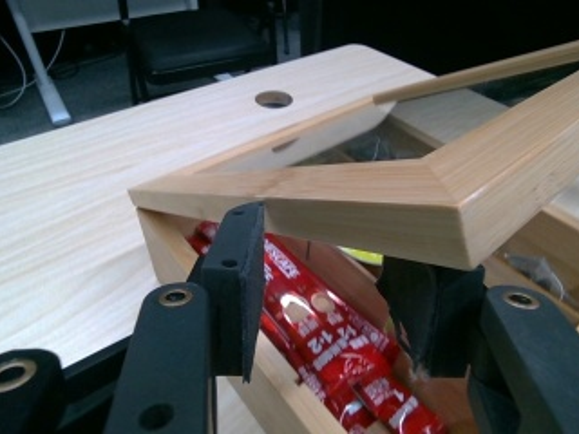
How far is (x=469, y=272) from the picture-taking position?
0.074 m

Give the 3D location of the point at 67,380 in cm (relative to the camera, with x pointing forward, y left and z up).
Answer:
(6.2, 3.5, -2.6)

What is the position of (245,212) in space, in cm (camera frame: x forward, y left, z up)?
(10.0, 1.1, 0.1)

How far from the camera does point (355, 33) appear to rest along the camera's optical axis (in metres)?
1.404

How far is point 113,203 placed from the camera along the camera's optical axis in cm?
36.0

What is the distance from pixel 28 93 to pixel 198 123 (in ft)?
5.691

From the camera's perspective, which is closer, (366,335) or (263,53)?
(366,335)

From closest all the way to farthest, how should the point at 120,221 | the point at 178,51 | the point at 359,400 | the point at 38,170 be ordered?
the point at 359,400, the point at 120,221, the point at 38,170, the point at 178,51

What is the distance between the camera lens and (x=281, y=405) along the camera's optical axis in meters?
0.175

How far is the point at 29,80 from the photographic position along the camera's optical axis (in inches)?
70.76

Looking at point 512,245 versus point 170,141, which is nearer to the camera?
point 512,245

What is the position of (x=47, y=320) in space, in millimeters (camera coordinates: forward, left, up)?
(272, 167, -72)

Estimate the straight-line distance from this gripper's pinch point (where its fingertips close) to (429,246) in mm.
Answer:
42

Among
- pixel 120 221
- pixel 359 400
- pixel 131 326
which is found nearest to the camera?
pixel 359 400

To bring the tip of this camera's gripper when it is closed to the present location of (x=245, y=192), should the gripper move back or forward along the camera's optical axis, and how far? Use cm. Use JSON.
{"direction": "forward", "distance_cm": 1.9}

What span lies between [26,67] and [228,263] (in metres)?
2.191

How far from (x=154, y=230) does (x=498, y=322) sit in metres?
0.208

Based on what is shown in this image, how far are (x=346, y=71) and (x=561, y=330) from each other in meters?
0.585

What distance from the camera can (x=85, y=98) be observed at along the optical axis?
5.765 ft

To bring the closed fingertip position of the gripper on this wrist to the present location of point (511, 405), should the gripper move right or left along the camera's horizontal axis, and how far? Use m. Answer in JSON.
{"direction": "right", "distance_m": 0.026}

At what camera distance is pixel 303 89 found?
21.31 inches

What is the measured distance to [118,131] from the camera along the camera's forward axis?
1.467ft

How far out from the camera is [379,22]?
1292 mm

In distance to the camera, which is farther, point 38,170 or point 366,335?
point 38,170

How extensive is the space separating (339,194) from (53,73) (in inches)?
89.42

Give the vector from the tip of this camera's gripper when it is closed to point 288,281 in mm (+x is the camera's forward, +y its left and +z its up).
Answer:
(119, 11, -30)

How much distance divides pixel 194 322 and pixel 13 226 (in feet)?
1.139
